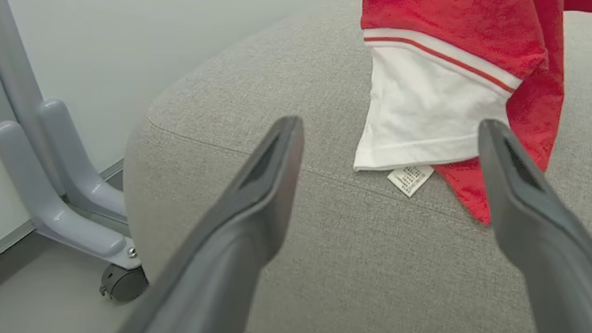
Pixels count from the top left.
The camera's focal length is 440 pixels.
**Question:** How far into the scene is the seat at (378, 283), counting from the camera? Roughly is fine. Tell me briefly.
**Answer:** In camera coordinates, the seat at (378, 283) has a depth of 35 cm.

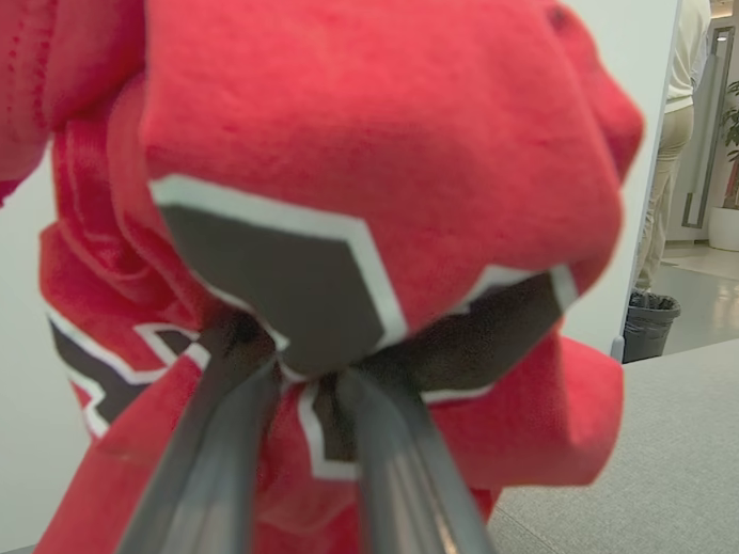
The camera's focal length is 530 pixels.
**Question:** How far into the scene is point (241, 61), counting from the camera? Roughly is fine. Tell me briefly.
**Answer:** In camera coordinates, point (241, 61) has a depth of 6 cm.

